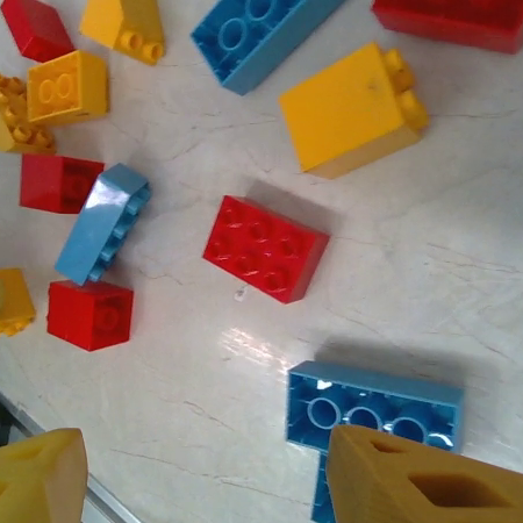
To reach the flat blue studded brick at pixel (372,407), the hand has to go right.
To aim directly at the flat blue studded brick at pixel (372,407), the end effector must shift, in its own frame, down.
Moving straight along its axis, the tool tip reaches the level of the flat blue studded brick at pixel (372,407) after 6.8 cm.
